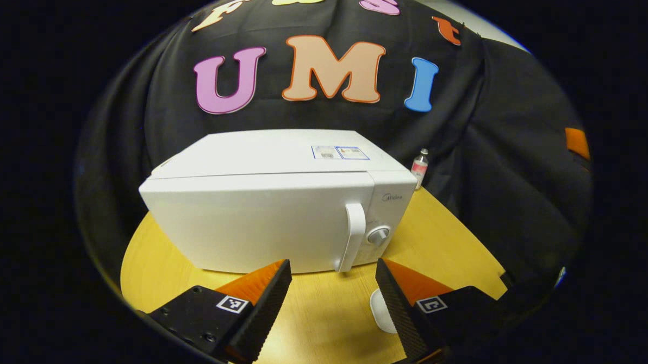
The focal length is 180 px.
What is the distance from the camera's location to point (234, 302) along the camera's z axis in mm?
60

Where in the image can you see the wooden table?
(317,326)

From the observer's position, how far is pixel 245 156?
0.237 m

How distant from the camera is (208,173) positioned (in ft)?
0.615

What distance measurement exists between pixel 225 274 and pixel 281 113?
58.9 centimetres

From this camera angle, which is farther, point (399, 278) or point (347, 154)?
point (347, 154)

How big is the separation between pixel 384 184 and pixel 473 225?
3.019 feet

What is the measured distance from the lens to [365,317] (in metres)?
0.194

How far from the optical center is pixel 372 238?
250 mm

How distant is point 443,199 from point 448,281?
76.6 centimetres

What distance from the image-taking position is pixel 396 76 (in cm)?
50.4

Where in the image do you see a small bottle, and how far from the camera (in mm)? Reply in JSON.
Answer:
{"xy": [420, 168], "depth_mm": 546}

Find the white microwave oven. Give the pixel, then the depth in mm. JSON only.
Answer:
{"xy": [268, 207], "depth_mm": 192}

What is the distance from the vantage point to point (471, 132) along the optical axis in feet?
1.944

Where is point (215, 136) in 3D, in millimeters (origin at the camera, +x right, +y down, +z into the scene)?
(-258, -126, 342)

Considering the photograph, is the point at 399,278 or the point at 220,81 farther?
the point at 220,81

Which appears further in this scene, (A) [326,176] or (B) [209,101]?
(B) [209,101]

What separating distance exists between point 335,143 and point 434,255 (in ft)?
1.225

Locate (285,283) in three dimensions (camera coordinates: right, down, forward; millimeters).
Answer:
(-33, 92, 115)

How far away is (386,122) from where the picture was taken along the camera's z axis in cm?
62.2

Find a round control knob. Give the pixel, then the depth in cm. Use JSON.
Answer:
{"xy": [378, 235], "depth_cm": 24.5}
